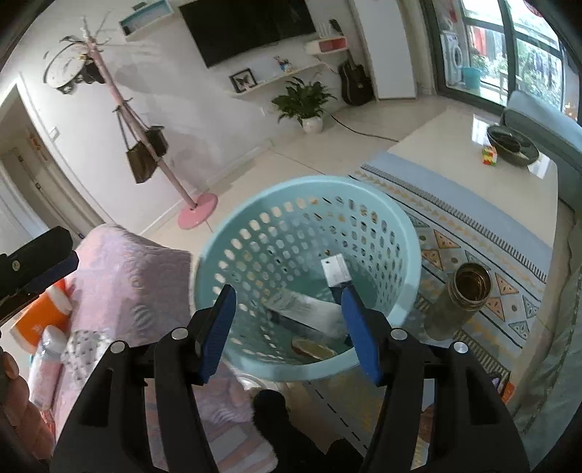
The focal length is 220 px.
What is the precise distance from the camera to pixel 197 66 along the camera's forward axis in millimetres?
1171

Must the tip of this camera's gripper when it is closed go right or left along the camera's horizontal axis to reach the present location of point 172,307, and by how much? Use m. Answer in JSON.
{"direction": "left", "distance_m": 0.122}

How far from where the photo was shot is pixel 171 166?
1507 millimetres

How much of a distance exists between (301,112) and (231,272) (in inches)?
65.79

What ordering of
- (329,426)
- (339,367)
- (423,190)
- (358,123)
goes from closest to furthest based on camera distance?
(339,367) < (329,426) < (423,190) < (358,123)

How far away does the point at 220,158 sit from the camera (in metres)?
1.708

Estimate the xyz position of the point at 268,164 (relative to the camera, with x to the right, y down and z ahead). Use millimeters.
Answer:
(-174, -565, 1697)

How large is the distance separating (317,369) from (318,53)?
2.163 m

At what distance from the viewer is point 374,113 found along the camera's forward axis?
70.11 inches

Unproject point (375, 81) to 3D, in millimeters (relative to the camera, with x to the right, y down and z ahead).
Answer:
(878, -1597, 1786)

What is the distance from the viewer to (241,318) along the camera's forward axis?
0.300 meters

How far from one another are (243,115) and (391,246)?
174.0 cm

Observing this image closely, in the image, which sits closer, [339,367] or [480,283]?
[339,367]

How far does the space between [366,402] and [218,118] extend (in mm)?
1841

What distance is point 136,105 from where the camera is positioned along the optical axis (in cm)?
110.0

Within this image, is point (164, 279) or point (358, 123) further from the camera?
point (358, 123)

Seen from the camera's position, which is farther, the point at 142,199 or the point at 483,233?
the point at 142,199

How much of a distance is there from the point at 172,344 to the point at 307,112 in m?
1.847

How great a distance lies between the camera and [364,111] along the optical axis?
73.22 inches

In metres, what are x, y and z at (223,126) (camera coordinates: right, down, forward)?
(-0.530, -0.868, 1.563)

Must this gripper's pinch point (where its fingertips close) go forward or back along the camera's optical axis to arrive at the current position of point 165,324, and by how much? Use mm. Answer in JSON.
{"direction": "forward", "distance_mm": 45}

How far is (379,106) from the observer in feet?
6.137

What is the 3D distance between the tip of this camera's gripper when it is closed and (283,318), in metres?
0.229

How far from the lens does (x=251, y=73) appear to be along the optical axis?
4.645ft

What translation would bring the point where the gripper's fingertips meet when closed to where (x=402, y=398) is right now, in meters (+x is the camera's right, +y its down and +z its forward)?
(0.031, 0.011, -0.083)

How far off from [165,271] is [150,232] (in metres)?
1.778

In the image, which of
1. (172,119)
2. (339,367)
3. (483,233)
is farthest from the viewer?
(172,119)
